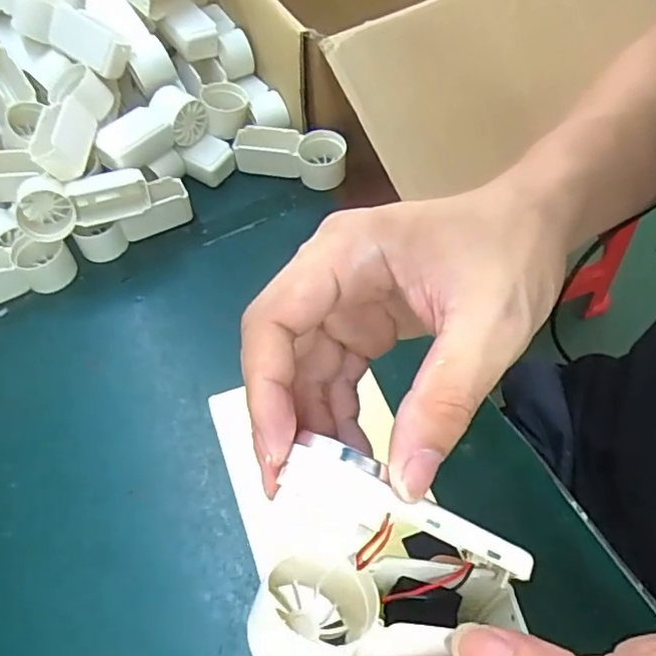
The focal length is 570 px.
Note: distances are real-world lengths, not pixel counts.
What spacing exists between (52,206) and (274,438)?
0.325 m

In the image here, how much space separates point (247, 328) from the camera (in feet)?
0.610

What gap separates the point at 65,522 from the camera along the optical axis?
331 mm

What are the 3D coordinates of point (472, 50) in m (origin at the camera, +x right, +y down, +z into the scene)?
(0.103, -0.199, 0.412)

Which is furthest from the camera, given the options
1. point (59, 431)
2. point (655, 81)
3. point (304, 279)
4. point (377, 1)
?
point (377, 1)

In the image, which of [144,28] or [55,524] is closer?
[55,524]

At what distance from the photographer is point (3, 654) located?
0.960ft

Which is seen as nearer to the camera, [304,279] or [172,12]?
[304,279]

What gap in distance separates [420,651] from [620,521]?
0.827 ft

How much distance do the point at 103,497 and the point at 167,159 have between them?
0.879ft

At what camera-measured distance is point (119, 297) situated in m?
0.423

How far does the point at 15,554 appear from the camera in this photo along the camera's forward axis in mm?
320

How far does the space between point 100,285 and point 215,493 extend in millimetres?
192

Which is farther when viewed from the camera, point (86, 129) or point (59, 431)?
point (86, 129)

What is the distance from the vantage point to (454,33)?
41.0 centimetres

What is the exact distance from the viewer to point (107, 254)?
1.433 ft

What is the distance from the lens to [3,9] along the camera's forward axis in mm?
441

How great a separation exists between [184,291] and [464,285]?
0.914 feet

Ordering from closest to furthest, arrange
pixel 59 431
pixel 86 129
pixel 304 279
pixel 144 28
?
pixel 304 279 → pixel 59 431 → pixel 86 129 → pixel 144 28

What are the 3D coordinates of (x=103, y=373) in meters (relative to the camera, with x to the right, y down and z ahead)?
(-0.156, 0.031, 0.392)

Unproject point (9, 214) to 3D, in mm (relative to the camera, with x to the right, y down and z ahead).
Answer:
(-248, -88, 431)

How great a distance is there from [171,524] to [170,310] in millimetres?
154

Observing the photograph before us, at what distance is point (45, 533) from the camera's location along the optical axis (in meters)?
0.327
